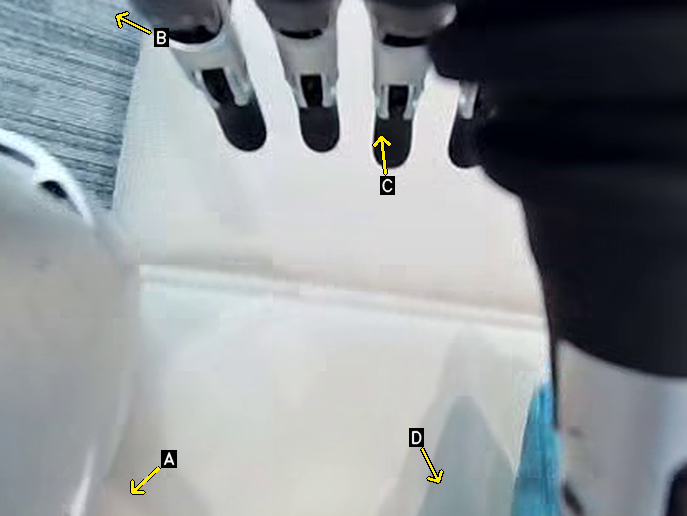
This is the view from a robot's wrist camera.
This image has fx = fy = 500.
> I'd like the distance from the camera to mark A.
213 mm.
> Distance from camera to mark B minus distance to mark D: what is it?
344 mm.
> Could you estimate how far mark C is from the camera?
167 mm.
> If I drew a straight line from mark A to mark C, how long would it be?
171 mm.
